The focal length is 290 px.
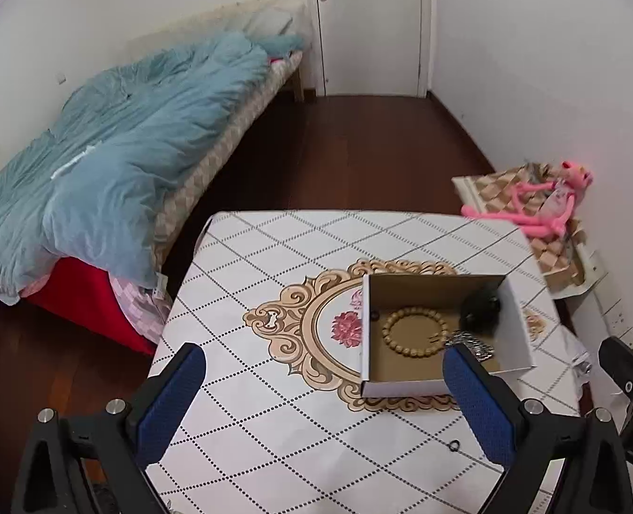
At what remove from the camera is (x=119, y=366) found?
772 mm

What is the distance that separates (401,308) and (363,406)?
131 mm

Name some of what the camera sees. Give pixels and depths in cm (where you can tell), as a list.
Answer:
- blue quilt [122, 162]: 42.1 cm
- cardboard box [443, 386]
- desk [273, 459]: 24.7 cm

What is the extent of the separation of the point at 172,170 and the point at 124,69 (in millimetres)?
1806

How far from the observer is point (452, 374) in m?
0.100

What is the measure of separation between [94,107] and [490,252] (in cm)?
195.0

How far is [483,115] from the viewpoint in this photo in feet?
4.020

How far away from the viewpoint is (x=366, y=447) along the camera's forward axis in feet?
0.822

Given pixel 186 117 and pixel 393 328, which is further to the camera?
pixel 186 117

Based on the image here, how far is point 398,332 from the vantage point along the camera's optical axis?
335 millimetres

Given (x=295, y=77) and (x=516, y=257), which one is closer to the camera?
(x=516, y=257)

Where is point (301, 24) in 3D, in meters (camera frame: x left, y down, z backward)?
(0.118, -1.687, -1.604)

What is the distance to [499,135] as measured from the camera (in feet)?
3.604

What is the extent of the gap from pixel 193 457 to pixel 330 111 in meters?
2.142

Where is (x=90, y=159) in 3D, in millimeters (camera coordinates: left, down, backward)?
(438, -190, -412)

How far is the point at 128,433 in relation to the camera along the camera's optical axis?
0.186 feet

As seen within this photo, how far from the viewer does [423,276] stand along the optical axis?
30.5cm

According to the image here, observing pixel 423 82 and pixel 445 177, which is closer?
pixel 445 177
